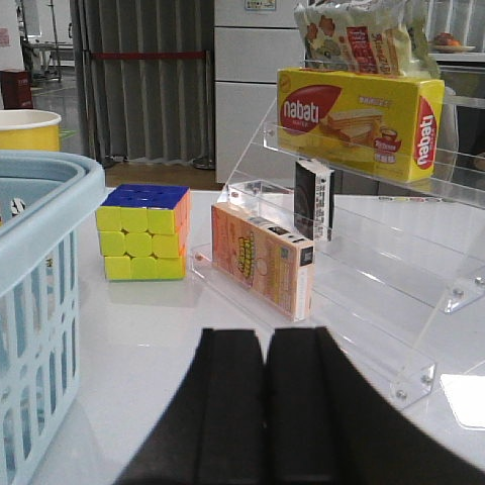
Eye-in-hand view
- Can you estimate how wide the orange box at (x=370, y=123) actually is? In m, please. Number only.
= 0.093
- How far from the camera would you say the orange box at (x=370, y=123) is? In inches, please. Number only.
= 19.3
